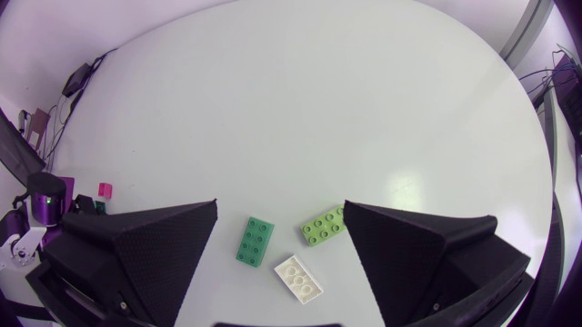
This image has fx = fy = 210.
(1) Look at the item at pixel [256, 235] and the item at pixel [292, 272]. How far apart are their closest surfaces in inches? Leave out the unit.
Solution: 0.8
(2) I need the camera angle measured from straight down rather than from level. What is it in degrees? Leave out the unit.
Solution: 18
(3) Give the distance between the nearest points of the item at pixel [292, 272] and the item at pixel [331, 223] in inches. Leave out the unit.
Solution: 0.9
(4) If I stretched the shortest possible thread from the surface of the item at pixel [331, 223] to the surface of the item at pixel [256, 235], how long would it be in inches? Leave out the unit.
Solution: 1.4
